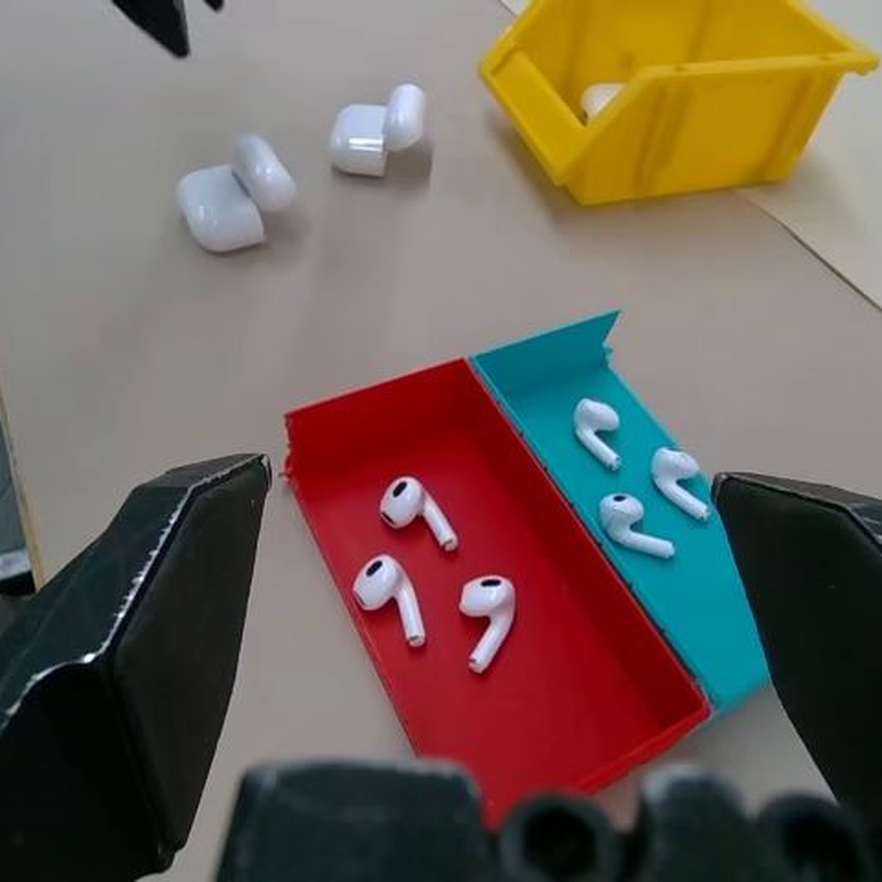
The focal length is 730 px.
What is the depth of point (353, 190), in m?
0.386
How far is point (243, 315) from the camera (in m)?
0.322
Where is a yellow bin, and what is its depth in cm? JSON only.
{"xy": [723, 81], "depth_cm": 34.6}
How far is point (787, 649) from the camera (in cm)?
8.3
